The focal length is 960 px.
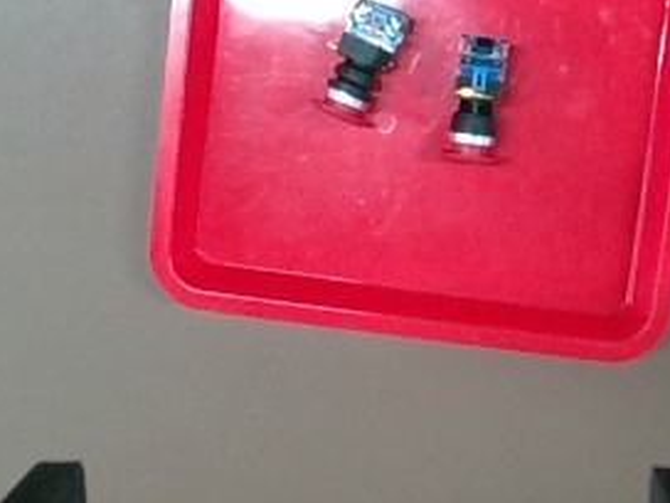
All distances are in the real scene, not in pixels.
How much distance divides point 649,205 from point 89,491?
1.393 feet

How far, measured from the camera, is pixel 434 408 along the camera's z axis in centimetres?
64.7

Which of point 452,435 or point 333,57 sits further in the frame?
point 452,435

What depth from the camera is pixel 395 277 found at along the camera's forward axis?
632 millimetres

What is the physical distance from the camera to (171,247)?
2.046 ft

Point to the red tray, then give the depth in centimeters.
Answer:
(424, 228), 62.3 centimeters

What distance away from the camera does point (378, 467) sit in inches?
25.98

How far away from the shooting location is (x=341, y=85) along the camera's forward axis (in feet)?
1.91

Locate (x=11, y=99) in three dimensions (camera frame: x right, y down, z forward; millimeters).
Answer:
(-212, -101, 644)

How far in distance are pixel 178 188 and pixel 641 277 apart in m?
0.30

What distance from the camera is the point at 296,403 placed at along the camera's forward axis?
65.9 centimetres

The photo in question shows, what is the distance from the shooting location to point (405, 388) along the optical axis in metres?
0.65

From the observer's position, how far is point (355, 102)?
582mm

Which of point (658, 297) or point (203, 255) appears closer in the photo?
point (658, 297)

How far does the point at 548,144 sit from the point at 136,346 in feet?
1.00

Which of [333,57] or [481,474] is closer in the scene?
[333,57]

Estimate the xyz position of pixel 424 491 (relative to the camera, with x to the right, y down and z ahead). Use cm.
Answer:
(6.2, 16.1, 65.9)

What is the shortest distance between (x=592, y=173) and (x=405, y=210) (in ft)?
0.41
